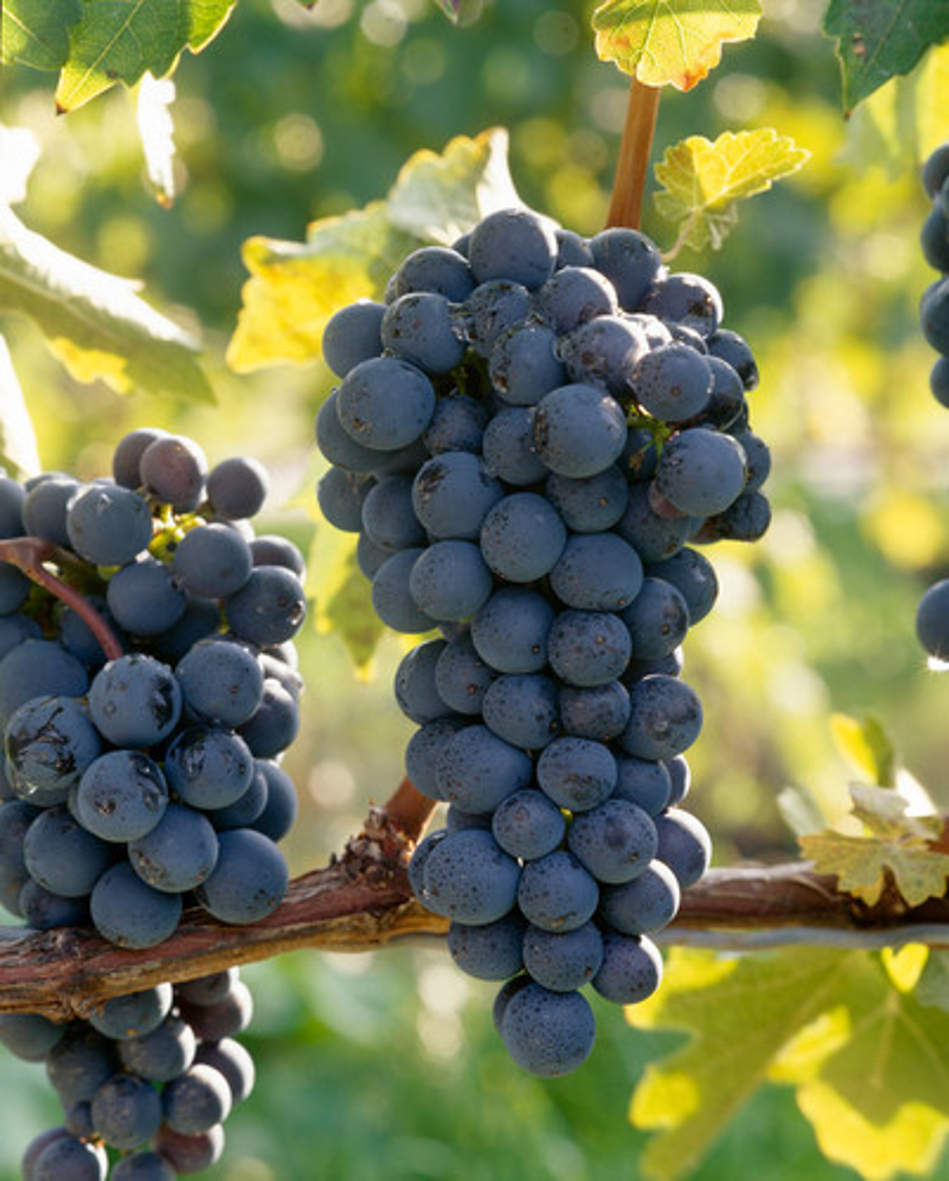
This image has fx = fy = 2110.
Based on the photo, the length of the grape bunch at (545, 585) is estimated at 5.5 in.
Edge to edge, the grape bunch at (545, 585) spans 2.5 in.
Looking through the camera, the sunlit leaf at (363, 249) is about 18.2 in away.
The Euclidean distance from the sunlit leaf at (363, 249) to the grape bunch at (545, 585) measures 5.4 in.
